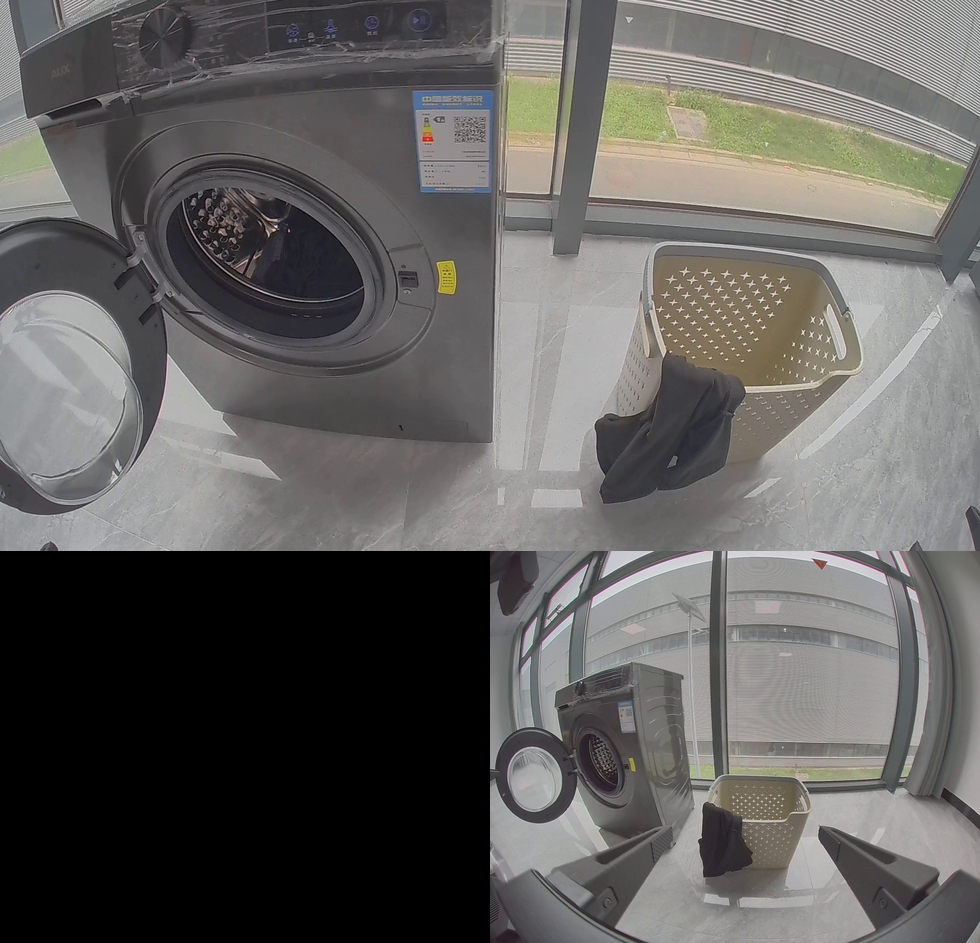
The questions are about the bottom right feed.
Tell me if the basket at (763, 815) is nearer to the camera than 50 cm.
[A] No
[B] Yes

A

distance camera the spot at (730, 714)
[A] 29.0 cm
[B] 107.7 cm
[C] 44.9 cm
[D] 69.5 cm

B

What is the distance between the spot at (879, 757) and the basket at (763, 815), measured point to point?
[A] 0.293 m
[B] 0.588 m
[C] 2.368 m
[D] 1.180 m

D

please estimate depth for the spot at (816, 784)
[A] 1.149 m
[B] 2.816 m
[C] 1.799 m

A

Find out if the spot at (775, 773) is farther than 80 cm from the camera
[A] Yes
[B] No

A

